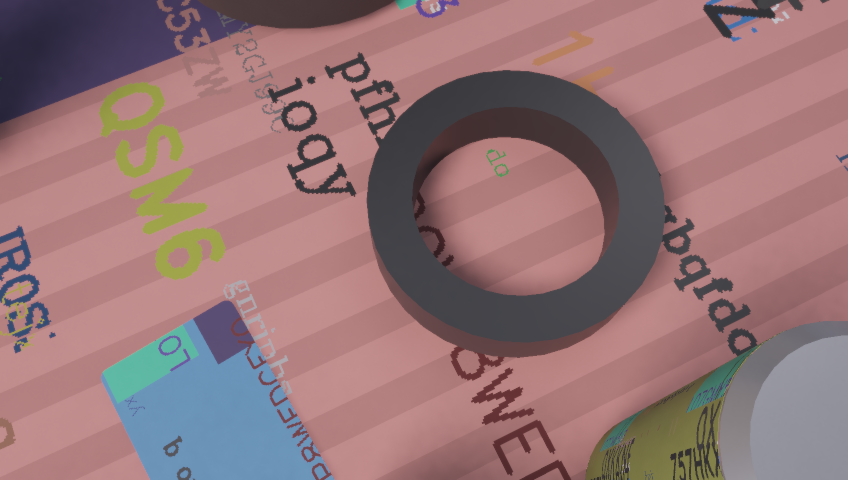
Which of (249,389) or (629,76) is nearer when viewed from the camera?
(249,389)

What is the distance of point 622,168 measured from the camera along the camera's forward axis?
0.917ft

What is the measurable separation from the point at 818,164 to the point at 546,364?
14.3cm

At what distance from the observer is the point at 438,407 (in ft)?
0.890

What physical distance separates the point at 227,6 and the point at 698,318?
0.231m

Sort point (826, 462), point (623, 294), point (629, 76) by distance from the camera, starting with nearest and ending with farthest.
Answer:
point (826, 462) → point (623, 294) → point (629, 76)

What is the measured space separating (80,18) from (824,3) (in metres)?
0.332

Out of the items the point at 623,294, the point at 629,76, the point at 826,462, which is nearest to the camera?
the point at 826,462

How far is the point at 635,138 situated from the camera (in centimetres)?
28.4

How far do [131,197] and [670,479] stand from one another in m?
0.230

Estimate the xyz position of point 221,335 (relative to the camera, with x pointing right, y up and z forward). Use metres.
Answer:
(-0.076, -0.036, 0.280)

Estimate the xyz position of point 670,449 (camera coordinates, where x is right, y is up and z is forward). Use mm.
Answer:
(56, -47, 169)

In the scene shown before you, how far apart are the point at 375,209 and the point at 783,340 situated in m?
0.158

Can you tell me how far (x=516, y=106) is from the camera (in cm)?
28.9

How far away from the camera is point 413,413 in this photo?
271 mm

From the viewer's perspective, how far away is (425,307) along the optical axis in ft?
0.853

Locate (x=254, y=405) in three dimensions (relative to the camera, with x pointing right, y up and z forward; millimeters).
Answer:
(-61, -60, 271)

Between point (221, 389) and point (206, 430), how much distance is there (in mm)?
15

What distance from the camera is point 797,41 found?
329mm

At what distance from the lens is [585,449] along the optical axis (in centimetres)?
26.6

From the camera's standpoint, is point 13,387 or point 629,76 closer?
point 13,387

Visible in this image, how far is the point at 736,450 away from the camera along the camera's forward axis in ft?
0.453
